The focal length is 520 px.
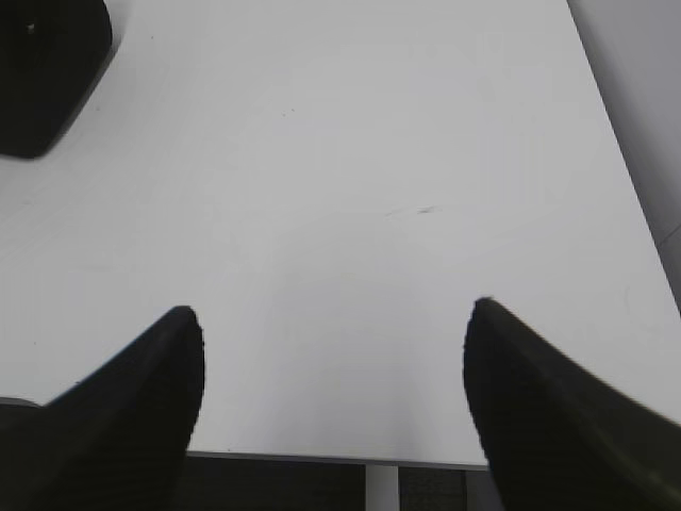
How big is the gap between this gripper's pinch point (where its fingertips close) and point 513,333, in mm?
40

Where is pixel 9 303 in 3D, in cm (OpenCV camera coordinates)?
(-21.2, 4.3, 33.4)

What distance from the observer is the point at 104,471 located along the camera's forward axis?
2.81 inches

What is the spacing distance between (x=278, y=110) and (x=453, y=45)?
0.625ft

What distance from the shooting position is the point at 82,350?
0.320m

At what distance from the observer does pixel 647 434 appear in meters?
0.070

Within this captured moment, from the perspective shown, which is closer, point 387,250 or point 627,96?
point 387,250

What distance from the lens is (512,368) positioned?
0.095m

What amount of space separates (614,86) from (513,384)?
506 millimetres

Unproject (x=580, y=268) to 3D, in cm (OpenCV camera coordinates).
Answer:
(16.9, 2.3, 37.4)

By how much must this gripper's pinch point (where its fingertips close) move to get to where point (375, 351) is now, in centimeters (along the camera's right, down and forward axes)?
(2.1, 4.8, 20.9)

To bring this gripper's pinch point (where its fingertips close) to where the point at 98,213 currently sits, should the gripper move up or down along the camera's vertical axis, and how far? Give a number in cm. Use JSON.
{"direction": "up", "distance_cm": 4.2}

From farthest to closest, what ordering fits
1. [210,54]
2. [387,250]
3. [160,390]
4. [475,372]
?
[210,54]
[387,250]
[475,372]
[160,390]

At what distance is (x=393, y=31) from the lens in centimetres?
51.4

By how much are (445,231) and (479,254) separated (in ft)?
0.098

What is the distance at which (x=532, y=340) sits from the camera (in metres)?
0.099

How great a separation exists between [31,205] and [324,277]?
0.216 meters

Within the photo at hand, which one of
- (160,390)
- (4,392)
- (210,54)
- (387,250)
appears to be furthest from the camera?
(210,54)

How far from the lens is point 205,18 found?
0.506 metres

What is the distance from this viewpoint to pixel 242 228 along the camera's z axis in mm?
375

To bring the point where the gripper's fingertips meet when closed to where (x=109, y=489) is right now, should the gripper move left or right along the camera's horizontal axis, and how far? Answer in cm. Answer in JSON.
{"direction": "left", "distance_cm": 3.1}

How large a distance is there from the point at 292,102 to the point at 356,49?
9.5 centimetres

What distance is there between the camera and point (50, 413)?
77mm

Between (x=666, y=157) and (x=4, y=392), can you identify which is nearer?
(x=4, y=392)

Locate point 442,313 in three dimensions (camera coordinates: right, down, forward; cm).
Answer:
(6.6, 5.1, 34.8)

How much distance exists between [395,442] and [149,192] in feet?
0.807

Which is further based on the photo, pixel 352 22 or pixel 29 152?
pixel 352 22
